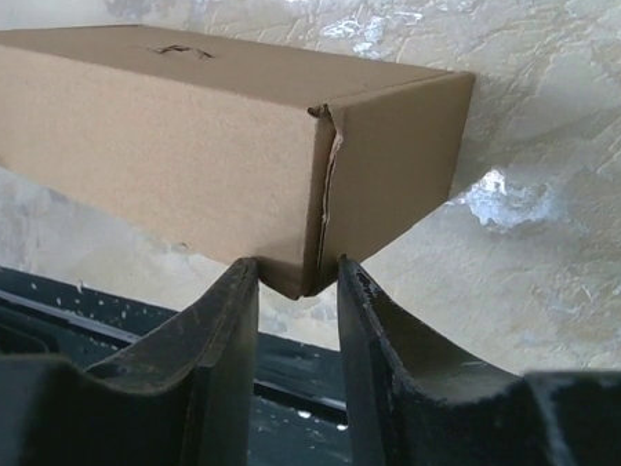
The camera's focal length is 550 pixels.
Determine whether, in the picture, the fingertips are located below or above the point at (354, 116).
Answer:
below
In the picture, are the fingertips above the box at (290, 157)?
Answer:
no
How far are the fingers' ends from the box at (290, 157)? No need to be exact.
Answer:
3 centimetres
